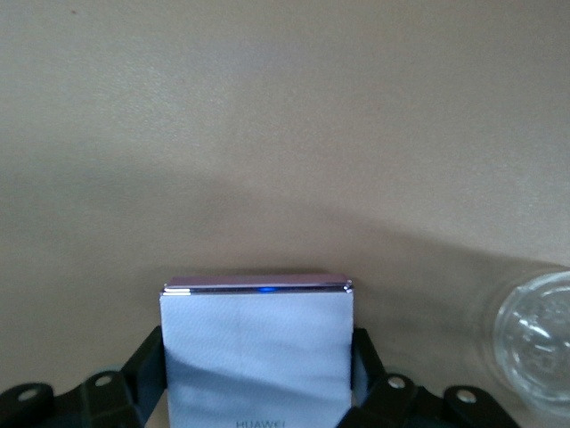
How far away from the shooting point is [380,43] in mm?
147

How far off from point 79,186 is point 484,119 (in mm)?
183

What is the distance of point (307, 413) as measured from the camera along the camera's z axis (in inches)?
5.45

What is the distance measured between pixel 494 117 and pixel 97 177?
0.178 m

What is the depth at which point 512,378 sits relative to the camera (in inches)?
5.96

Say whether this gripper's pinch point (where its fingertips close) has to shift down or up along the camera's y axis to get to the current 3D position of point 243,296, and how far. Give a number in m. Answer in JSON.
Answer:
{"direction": "up", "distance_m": 0.029}

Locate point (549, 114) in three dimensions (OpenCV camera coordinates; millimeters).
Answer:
(111, -43, 145)

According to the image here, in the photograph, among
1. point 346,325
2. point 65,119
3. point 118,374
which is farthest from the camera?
point 65,119

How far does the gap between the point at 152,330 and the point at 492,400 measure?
0.125 metres

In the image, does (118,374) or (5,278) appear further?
(5,278)

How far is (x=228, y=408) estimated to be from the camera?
138 millimetres

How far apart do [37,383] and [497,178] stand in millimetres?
187

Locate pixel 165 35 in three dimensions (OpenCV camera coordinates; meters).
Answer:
(-0.054, -0.080, 0.152)

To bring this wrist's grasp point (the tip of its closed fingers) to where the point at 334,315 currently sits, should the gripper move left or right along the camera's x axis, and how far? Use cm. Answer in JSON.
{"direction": "right", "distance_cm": 2.9}

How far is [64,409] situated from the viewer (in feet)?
0.339

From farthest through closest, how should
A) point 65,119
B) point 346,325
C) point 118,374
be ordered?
point 65,119 → point 346,325 → point 118,374

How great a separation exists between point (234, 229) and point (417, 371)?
104mm

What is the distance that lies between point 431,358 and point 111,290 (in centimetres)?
15.0

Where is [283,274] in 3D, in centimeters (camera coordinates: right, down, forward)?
(-0.2, 2.6, 15.5)

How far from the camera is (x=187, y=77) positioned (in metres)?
0.153

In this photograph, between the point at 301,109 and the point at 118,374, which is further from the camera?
the point at 301,109

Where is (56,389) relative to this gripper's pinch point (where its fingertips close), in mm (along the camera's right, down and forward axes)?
(-101, 24, 1)

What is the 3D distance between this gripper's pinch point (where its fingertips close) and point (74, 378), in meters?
0.094

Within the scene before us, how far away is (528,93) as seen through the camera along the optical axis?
0.145m

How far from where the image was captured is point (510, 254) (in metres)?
0.149

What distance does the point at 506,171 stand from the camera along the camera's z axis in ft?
0.482
